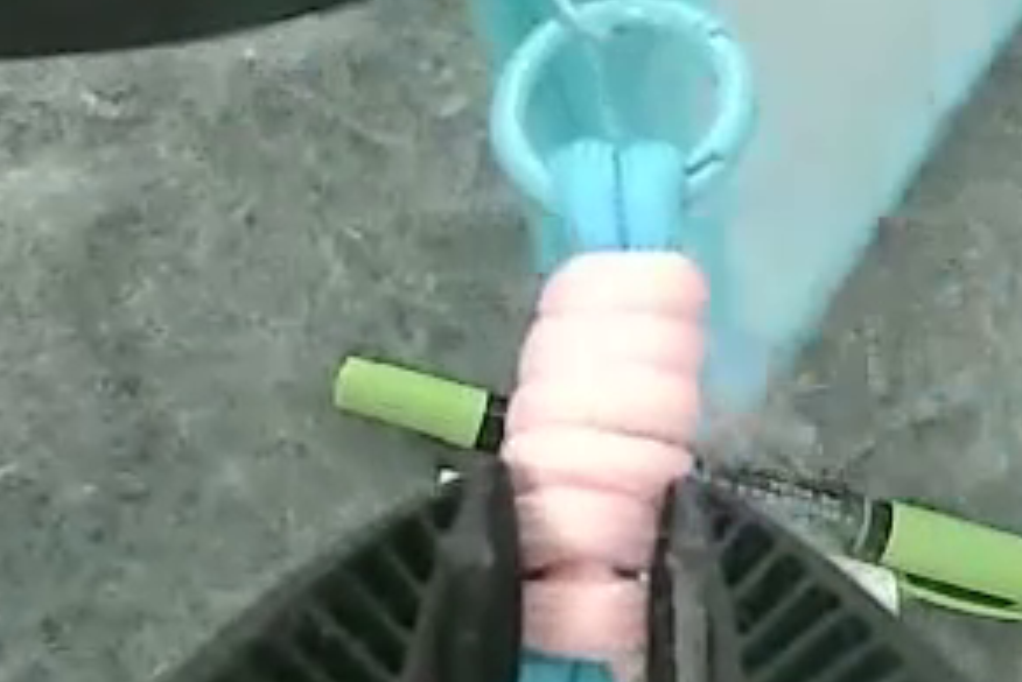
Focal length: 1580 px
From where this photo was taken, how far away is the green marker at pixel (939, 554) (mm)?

Around 286 millimetres.

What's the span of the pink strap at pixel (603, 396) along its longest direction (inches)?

Around 1.4 inches.

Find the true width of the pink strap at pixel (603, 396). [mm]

Around 16 millimetres.

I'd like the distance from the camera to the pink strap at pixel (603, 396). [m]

Around 0.138 metres.

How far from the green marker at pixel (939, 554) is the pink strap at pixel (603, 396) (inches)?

Around 6.5 inches.

